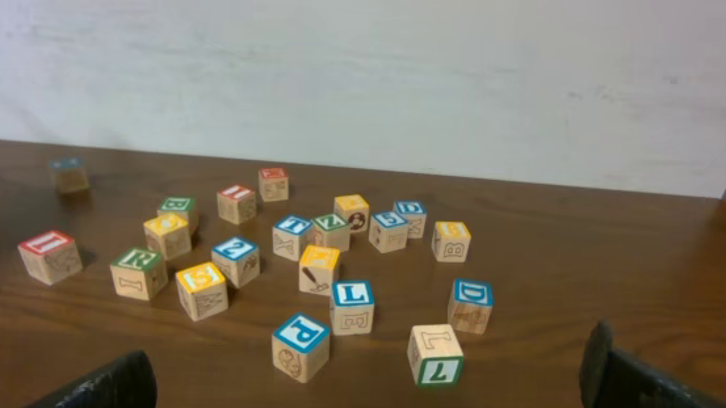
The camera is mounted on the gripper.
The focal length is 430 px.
Input: Should a gripper that must stay clear of the blue-edged cube at (352, 299) avoid moving right from the yellow-faced cube at (201, 281), as seen by the camera?
Output: yes
Input: Nudge the blue-edged cube at (352, 299) a little leftward in the picture: are the yellow-faced cube at (201, 281) and the blue-edged cube at (352, 299) then closer together or further apart?
Output: closer together
Input: Were the block at (303, 335) dragged directly toward the gripper, would it drift left or right in this view?
Output: right
